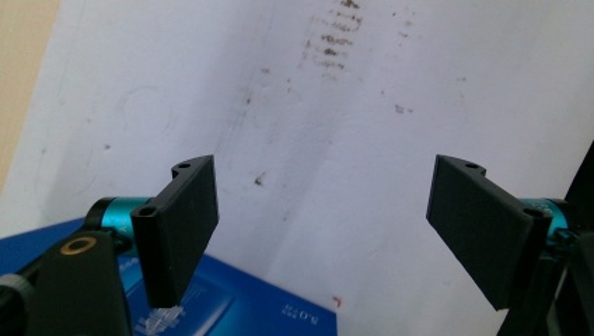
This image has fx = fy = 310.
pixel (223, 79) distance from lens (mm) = 284
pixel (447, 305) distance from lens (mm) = 281
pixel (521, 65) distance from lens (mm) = 261
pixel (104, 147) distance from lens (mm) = 300
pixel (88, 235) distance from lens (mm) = 67
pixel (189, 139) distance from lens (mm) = 291
